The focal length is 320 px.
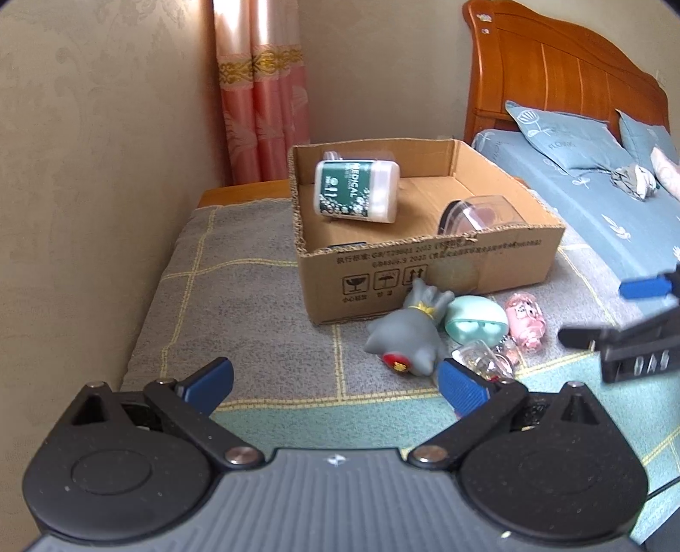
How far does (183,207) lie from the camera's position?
17.00 inches

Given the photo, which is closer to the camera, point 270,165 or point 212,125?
point 212,125

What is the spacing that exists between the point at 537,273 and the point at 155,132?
0.477 metres

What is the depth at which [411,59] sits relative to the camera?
1.098 metres

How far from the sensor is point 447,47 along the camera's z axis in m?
1.057

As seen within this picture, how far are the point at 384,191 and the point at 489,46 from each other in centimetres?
120.2

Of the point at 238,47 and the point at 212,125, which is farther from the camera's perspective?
the point at 212,125

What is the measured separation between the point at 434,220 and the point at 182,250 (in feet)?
0.977

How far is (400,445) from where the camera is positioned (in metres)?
0.191

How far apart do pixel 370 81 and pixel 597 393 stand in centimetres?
131.8

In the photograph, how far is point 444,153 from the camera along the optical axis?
443mm

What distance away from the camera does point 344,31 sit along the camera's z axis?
99.7cm

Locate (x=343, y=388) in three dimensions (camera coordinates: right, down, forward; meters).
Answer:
(0.003, 0.082, 0.225)

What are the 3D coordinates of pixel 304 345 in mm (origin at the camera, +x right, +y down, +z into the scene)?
(-28, 55, 251)

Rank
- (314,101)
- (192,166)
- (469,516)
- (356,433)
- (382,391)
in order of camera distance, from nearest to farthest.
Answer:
(469,516)
(356,433)
(382,391)
(192,166)
(314,101)

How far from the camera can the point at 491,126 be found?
3.720ft

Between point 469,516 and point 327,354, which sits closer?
point 469,516

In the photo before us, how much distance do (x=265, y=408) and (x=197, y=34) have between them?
0.646 meters

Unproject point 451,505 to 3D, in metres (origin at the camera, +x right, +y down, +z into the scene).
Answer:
(0.020, 0.040, 0.043)

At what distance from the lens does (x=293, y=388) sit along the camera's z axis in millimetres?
226

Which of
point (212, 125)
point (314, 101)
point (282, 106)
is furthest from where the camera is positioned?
point (314, 101)

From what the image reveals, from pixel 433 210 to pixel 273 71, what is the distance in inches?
17.29

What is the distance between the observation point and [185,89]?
0.426m
